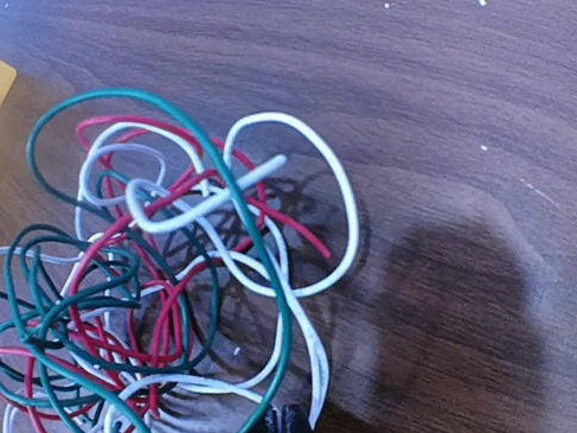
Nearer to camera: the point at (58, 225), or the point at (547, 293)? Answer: The closer one is the point at (547, 293).
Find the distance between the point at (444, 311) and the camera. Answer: Close to 96 mm.
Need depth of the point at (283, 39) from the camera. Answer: It's about 136 mm away.
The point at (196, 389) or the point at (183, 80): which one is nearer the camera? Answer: Looks like the point at (196, 389).
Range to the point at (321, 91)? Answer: Roughly 125 mm from the viewpoint.
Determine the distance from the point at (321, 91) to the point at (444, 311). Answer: It's about 76 mm.
